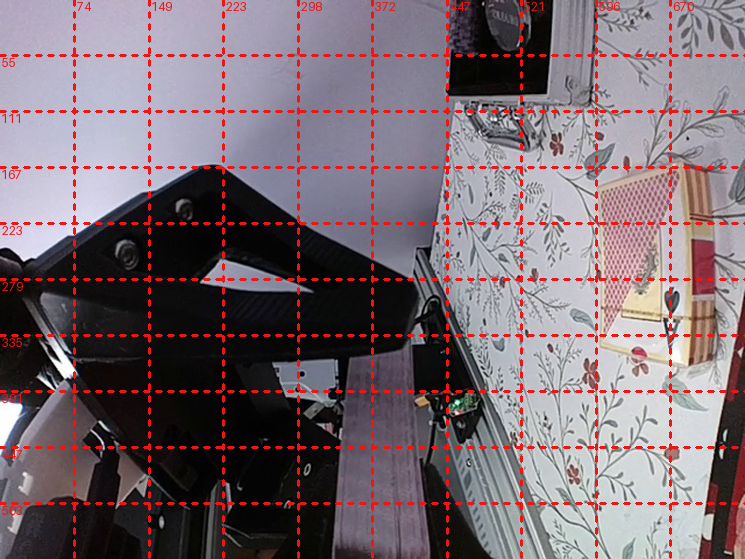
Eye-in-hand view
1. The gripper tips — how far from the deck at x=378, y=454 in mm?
Approx. 28 mm
